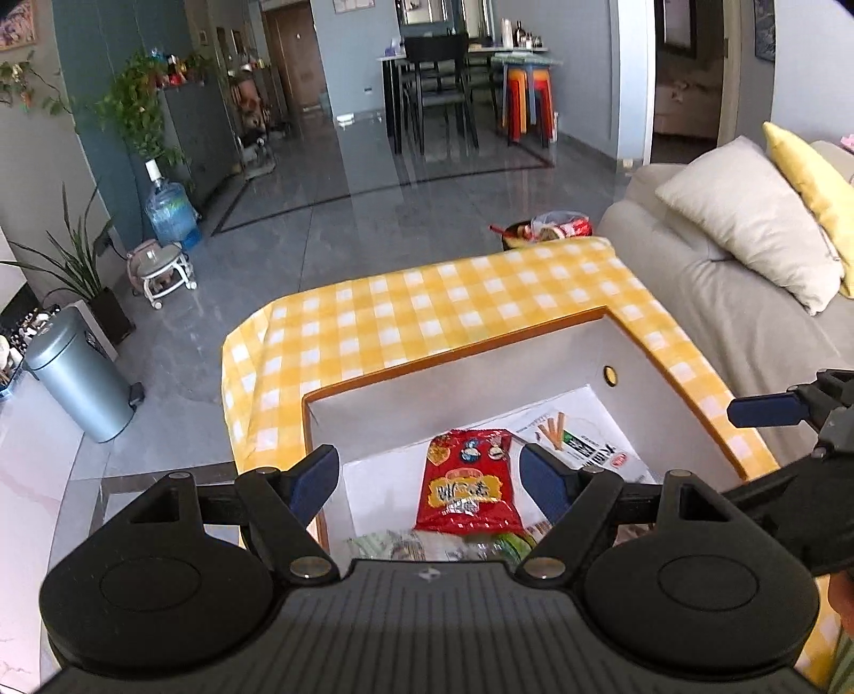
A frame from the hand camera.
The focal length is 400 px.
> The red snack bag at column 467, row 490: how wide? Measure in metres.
0.078 metres
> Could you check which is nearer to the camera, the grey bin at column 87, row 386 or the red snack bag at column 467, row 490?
the red snack bag
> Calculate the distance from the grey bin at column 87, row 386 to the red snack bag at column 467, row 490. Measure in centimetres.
118.0 centimetres
